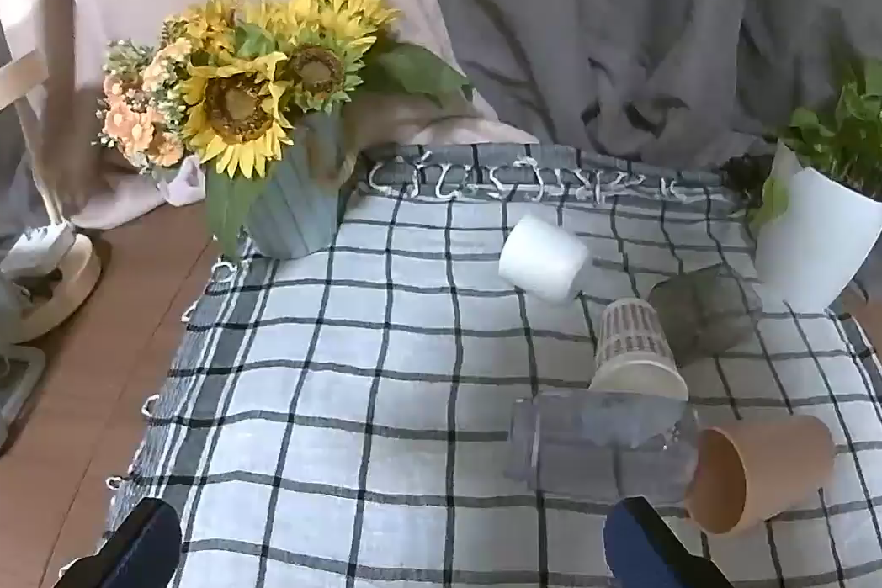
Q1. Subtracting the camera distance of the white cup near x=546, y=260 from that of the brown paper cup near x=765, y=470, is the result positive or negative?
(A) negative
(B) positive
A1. (A)

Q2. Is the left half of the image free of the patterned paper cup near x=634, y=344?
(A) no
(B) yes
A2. (B)

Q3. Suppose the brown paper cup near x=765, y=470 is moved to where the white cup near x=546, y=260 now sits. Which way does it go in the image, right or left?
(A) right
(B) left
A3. (B)

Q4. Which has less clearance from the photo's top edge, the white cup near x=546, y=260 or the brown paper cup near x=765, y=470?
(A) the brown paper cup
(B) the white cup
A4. (B)

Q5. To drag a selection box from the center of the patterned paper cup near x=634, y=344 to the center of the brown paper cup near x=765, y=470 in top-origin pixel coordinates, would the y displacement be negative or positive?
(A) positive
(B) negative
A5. (A)

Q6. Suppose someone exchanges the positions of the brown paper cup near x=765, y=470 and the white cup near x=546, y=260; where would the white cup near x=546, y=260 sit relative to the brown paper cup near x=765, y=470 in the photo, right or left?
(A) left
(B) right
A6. (B)

